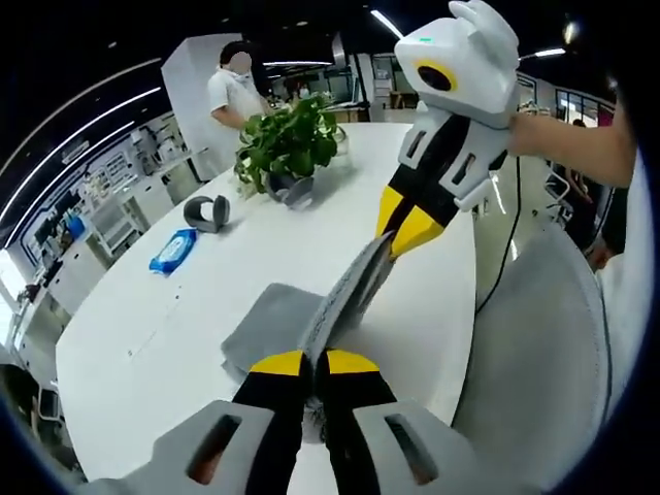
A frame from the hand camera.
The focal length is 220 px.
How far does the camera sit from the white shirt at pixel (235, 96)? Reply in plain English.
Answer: The distance from the camera to the white shirt at pixel (235, 96) is 44.0 in.
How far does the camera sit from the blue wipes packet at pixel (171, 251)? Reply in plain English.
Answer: The distance from the camera to the blue wipes packet at pixel (171, 251) is 21.5 in.
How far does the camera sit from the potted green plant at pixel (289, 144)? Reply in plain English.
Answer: The distance from the camera to the potted green plant at pixel (289, 144) is 22.8 in.
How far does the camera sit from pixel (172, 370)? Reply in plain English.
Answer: The distance from the camera to pixel (172, 370) is 11.6 in.
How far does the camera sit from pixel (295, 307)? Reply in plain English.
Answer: The distance from the camera to pixel (295, 307) is 14.1 in.
